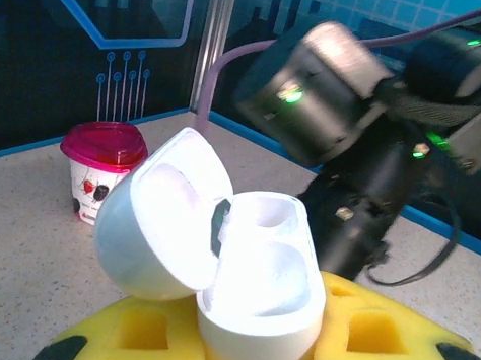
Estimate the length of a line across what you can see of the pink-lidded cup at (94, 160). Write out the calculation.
Real span ≈ 10.0 cm
Edge pixels: (72, 188), (125, 123)
Span in pixels = sqrt((125 - 72)^2 + (188 - 123)^2) = 84 px
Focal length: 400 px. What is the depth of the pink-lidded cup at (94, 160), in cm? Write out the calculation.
Distance = focal length * real span / span in pixels = 400 * 10.0 / 84 = 47.6 cm
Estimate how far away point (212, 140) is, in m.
0.804
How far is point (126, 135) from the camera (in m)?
0.477
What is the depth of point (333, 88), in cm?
20.5
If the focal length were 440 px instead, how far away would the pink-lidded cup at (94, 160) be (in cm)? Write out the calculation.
Distance = focal length * real span / span in pixels = 440 * 10.0 / 84 = 52.4 cm
